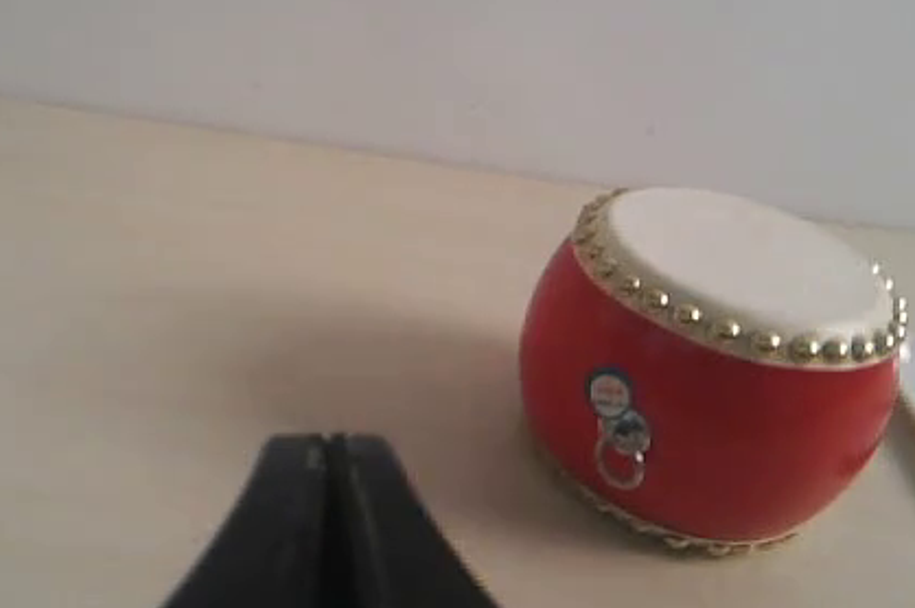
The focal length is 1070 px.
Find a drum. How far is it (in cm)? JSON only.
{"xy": [712, 342], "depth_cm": 36.8}
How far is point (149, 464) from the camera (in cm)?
41.2
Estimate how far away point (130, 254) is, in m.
0.542
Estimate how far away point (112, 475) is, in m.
0.403
